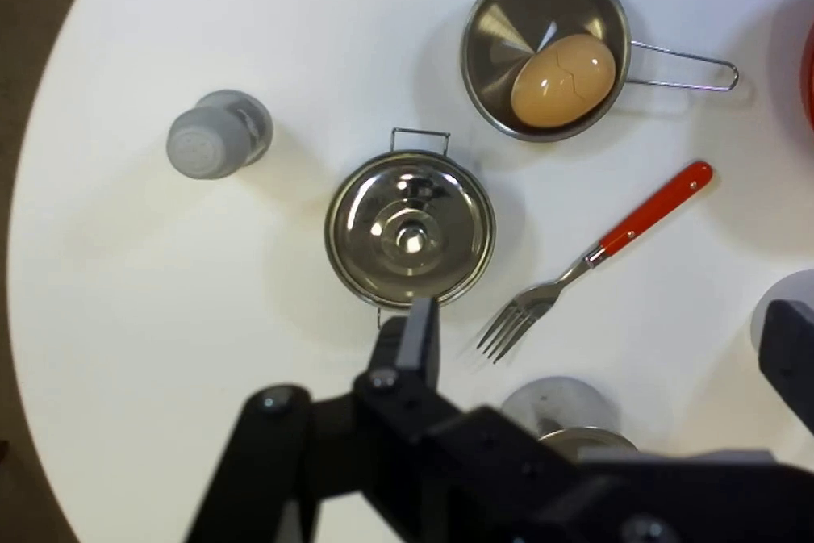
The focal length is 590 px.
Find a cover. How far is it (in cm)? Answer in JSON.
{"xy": [410, 228], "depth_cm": 34.6}
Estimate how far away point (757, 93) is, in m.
0.378
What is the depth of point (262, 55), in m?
0.340
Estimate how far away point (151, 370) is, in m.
0.393
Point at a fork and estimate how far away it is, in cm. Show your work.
Position in the image: (594, 256)
Endpoints: (481, 350), (703, 161)
Size in the image = sqrt((703 - 481)^2 + (350 - 161)^2) = 292 px
True size: about 19.5 cm
Distance = focal length * true size / size in the image = 590 * 19.5 / 292 = 39.4 cm
